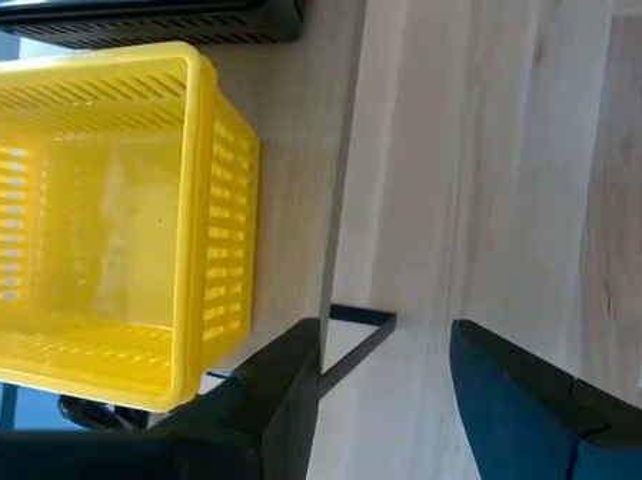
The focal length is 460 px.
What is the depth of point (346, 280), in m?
0.35
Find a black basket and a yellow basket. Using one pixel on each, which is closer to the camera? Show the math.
Black basket: at (73, 23), depth ≈ 18.6 cm
Yellow basket: at (77, 157), depth ≈ 22.9 cm
Compare the depths: 18.6 < 22.9
Answer: black basket
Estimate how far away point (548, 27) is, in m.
0.30
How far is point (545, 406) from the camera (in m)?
0.07
